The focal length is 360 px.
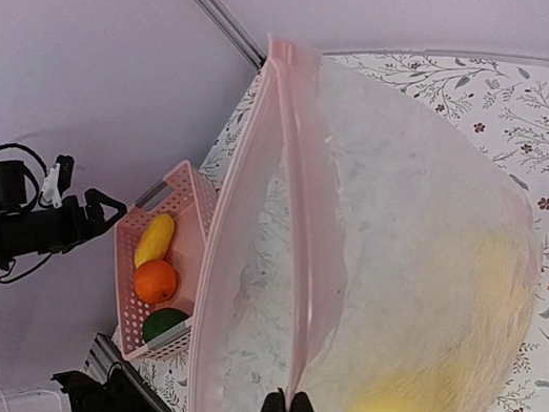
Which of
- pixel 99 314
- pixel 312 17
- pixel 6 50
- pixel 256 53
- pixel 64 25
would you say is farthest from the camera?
pixel 256 53

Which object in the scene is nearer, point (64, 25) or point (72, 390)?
point (72, 390)

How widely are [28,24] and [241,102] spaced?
0.466 meters

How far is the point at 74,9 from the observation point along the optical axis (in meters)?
0.510

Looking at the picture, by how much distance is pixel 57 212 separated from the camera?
43.9 cm

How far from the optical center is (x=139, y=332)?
1.740ft

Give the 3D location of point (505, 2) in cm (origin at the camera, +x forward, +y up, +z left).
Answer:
(37.9, 29.4, -32.4)

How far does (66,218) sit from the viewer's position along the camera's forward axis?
445mm

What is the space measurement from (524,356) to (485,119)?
31.3 centimetres

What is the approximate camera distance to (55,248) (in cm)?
43.7

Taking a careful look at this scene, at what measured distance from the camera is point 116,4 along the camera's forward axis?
0.564 metres

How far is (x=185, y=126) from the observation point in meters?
0.747

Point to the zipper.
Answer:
(291, 192)

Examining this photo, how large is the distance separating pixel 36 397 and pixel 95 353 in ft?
1.020

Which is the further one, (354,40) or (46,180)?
(354,40)

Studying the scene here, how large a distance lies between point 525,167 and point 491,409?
286mm

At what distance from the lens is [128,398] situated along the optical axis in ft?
1.636

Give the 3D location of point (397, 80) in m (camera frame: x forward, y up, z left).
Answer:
(0.545, 0.209, -0.201)
